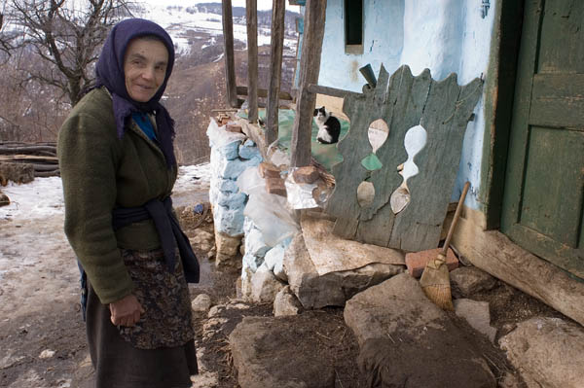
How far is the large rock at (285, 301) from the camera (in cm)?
300.2
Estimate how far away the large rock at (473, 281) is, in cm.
271.5
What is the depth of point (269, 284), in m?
3.473
